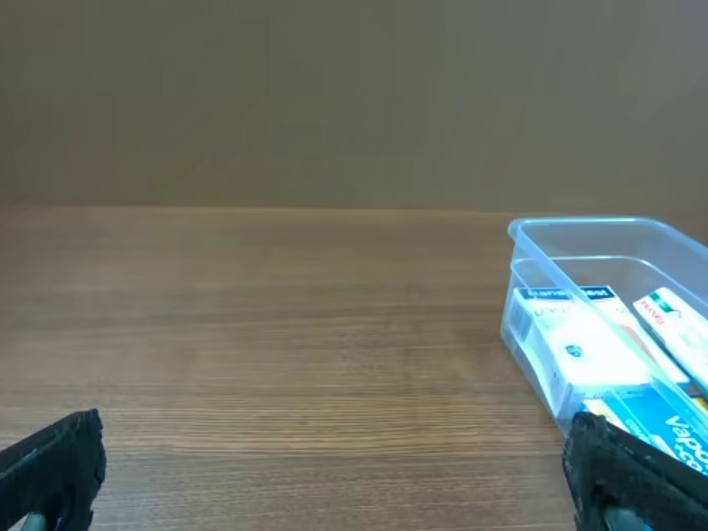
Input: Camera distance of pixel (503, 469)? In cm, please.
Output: Approximately 29.2 cm.
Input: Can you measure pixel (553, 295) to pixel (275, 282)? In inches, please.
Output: I'd say 9.7 in.
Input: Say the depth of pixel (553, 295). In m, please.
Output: Roughly 0.376 m.
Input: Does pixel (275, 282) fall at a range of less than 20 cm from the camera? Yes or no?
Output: no
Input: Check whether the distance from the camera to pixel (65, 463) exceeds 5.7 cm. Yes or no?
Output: yes
